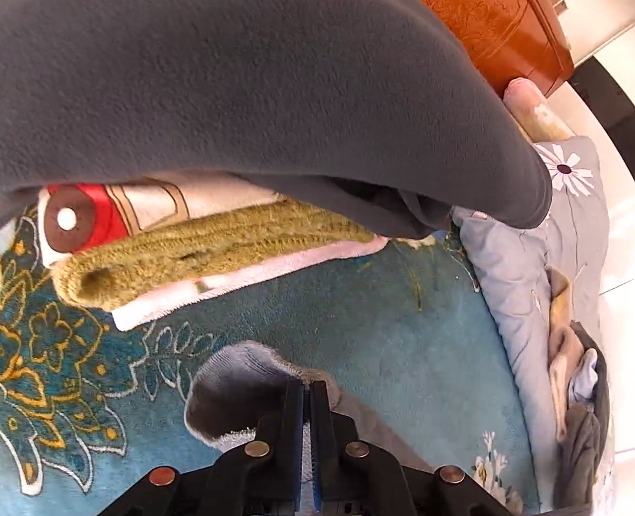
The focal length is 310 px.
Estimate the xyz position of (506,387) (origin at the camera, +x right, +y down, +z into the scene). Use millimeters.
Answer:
(298, 186, 374)

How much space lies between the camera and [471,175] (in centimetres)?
13.9

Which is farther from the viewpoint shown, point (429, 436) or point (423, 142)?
point (429, 436)

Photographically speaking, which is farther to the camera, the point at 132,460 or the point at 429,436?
the point at 429,436

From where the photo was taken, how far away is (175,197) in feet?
0.362

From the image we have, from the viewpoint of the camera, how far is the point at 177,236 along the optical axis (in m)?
0.127

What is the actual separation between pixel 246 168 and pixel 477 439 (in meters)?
0.399

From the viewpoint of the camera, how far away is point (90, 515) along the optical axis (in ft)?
0.315

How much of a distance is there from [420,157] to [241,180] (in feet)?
0.255

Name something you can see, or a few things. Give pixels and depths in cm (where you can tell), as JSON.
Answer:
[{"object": "blanket", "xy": [396, 336], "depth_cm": 29.9}, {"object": "dark grey fleece", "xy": [218, 88]}, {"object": "sweater", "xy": [582, 445]}]

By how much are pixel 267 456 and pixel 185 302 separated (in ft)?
0.471

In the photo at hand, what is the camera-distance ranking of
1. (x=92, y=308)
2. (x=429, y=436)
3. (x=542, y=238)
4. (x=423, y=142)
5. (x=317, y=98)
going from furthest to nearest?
(x=542, y=238)
(x=429, y=436)
(x=92, y=308)
(x=423, y=142)
(x=317, y=98)

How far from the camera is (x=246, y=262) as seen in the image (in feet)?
0.610

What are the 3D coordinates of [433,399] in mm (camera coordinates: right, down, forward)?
(129, 148, 287)

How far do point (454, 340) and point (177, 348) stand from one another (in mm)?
316

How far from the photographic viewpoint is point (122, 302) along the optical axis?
133mm

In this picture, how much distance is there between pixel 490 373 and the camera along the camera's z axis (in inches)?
14.34

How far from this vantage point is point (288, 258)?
226 millimetres
